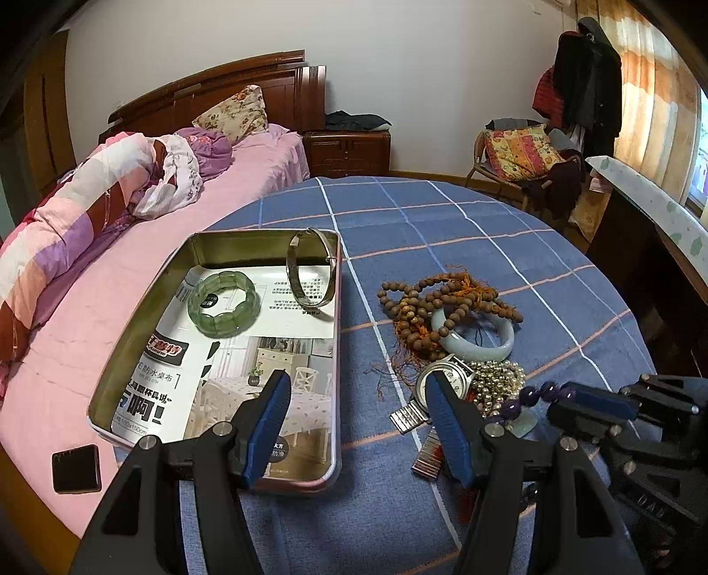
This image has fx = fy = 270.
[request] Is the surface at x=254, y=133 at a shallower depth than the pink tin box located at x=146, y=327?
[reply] No.
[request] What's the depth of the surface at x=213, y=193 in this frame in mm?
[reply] 812 mm.
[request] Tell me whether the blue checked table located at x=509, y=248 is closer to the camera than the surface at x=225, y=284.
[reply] No.
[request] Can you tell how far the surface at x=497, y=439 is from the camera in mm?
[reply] 68 mm.
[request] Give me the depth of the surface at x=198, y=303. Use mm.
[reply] 215 mm.
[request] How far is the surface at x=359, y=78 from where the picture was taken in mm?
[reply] 1435 mm.
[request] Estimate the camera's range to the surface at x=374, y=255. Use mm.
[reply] 287 mm.
